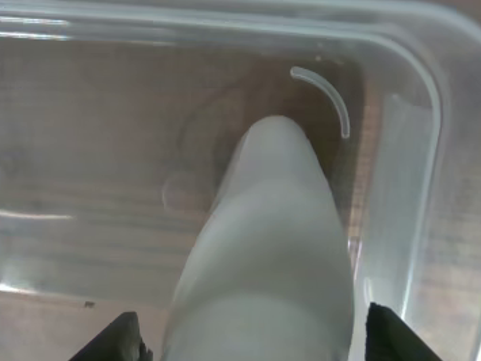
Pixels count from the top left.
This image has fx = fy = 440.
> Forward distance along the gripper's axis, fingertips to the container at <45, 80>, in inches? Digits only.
3.9
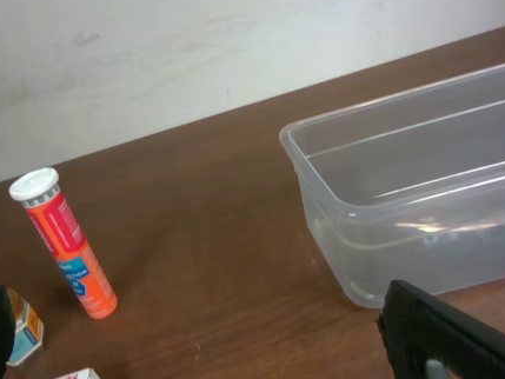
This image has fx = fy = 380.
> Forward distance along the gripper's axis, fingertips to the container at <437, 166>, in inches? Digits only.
9.6
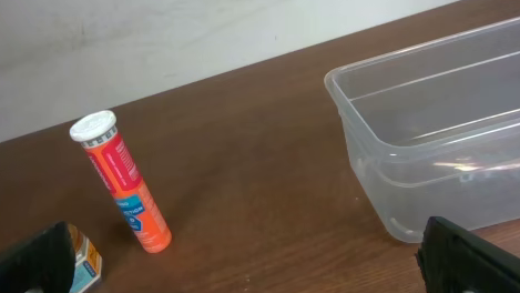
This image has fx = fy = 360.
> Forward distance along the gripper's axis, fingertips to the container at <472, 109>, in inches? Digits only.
9.6
